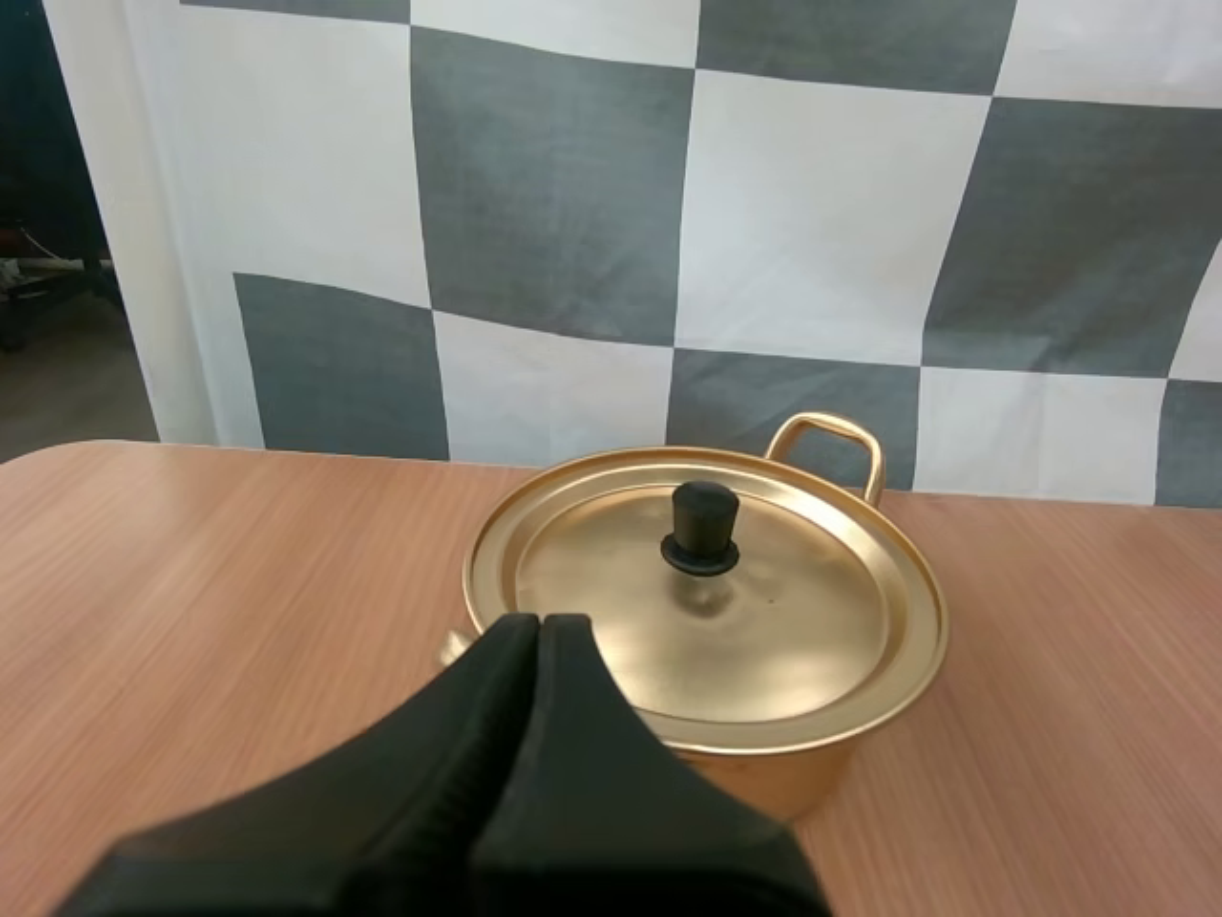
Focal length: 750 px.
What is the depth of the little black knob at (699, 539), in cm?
26.3
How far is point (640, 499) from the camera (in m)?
0.32
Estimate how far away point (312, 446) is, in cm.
55.9
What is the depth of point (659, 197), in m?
0.43
